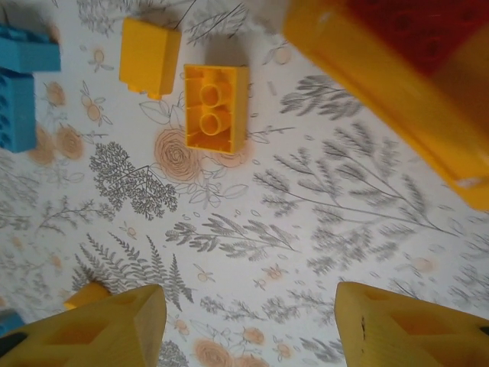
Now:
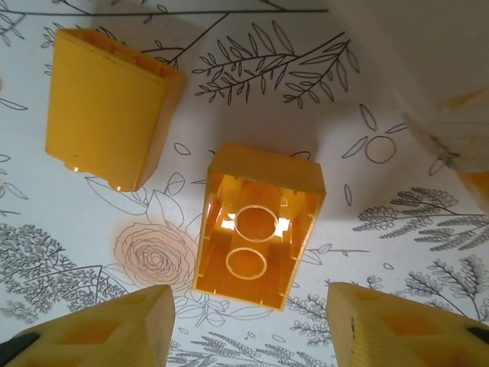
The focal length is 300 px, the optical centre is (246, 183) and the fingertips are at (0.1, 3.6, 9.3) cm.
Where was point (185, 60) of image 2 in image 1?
[180, 26]
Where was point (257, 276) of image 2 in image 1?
[216, 132]
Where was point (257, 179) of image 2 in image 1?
[206, 65]
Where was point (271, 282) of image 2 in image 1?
[224, 135]
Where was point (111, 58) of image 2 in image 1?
[144, 24]
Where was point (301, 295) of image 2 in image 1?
[261, 171]
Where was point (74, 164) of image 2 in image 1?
[132, 84]
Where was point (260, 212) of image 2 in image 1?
[212, 88]
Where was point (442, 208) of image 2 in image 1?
[327, 87]
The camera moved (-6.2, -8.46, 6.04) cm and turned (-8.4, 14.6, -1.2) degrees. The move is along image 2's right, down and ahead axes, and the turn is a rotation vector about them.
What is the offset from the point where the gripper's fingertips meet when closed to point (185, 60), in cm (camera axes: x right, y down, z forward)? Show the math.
In image 1: (180, 26)
Lens distortion: small
Without the rotation = (180, 26) rotated by (8.4, -14.6, 1.2) degrees = (86, -58)
Parallax in y = -58 − 60 = -118 px
Pixels from centre = -58 − 183 = -241 px
Depth = (focal length × move down − pixels from centre × move ahead) / parallax = (300 × (-8.46) − (-241) × 6.04) / (-118) = (-2538 − (-1455.64)) / (-118) = -1082.36 / (-118) = 9.2 cm
Right of the camera = (x − centre x) × depth / focal length = (185 − 246) × 9.2 / 300 = -1.9 cm
Down from the camera = (y − centre y) × depth / focal length = (60 − 183) × 9.2 / 300 = -3.8 cm
Offset = (right, down, depth) − fingertips = (-1.9, -3.8, 9.2) − (0.1, 3.6, 9.3) = (-2.0, -7.4, -0.1) cm
Between the fingers? no
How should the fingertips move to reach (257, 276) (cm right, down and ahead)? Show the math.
In image 1: (216, 132)
Lens distortion: small
Without the rotation = (216, 132) rotated by (8.4, -14.6, 1.2) degrees = (134, 79)
Parallax in y = 79 − 276 = -197 px
Pixels from centre = 79 − 183 = -104 px
Depth = (focal length × move down − pixels from centre × move ahead) / parallax = (300 × (-8.46) − (-104) × 6.04) / (-197) = (-2538 − (-628.16)) / (-197) = -1909.84 / (-197) = 9.7 cm
Right of the camera = (x − centre x) × depth / focal length = (257 − 246) × 9.7 / 300 = 0.4 cm
Down from the camera = (y − centre y) × depth / focal length = (276 − 183) × 9.7 / 300 = 3.0 cm
Offset = (right, down, depth) − fingertips = (0.4, 3.0, 9.7) − (0.1, 3.6, 9.3) = (0.3, -0.6, 0.4) cm
Between the fingers? maybe
